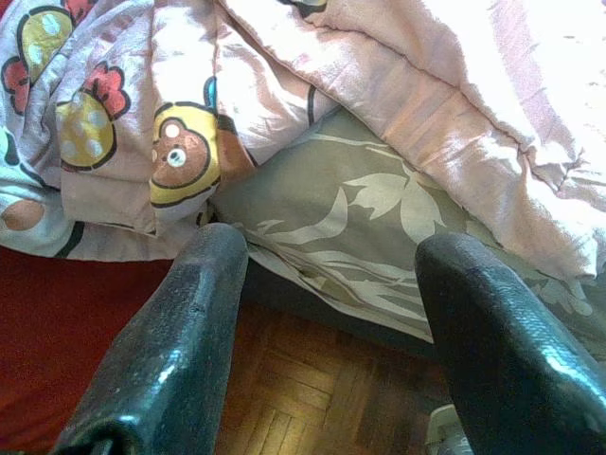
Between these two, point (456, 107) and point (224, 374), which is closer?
point (224, 374)

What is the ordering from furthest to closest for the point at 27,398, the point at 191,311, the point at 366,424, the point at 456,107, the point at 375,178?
1. the point at 366,424
2. the point at 27,398
3. the point at 375,178
4. the point at 456,107
5. the point at 191,311

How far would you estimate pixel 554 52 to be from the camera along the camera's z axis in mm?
254

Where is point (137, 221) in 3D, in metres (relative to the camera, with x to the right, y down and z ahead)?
(-0.143, -0.005, 0.334)

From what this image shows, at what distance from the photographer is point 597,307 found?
266mm

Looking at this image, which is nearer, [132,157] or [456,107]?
[456,107]

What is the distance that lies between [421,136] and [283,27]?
0.137 meters

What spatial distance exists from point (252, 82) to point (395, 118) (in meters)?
0.108

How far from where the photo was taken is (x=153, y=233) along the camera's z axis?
338mm

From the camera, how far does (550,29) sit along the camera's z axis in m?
0.261

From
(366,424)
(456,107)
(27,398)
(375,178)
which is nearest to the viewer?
(456,107)

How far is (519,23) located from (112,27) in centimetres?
32.8

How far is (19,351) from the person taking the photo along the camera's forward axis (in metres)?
0.418

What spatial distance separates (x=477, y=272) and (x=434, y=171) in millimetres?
199

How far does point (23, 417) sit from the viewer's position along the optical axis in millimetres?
458

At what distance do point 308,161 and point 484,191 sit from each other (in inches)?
5.13

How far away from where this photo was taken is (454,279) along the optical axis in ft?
0.258

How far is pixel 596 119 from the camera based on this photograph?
23.7 cm

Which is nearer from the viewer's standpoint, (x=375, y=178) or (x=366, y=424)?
(x=375, y=178)

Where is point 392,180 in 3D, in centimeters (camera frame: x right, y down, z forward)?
(6.7, -3.4, 28.4)

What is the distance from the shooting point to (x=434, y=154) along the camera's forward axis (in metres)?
0.258

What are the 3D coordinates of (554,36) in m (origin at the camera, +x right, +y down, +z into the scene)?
(0.174, -0.131, 0.261)

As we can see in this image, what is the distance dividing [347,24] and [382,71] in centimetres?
4.6
